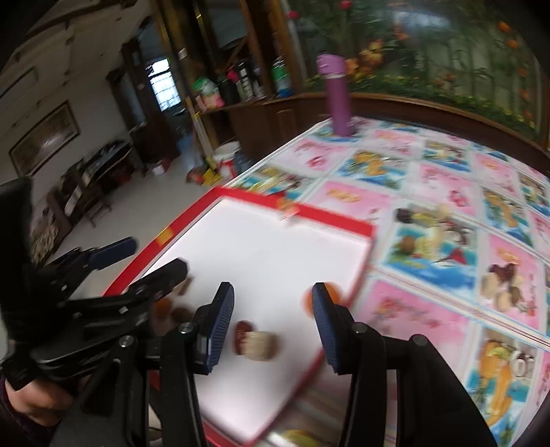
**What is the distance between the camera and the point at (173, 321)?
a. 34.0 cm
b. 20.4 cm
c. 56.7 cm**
b

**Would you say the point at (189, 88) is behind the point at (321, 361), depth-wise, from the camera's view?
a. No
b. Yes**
b

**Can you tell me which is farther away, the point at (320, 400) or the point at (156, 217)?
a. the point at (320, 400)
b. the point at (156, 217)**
b

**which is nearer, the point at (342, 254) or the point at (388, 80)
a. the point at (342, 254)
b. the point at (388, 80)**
a

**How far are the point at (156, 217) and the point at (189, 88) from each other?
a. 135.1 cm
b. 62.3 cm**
a

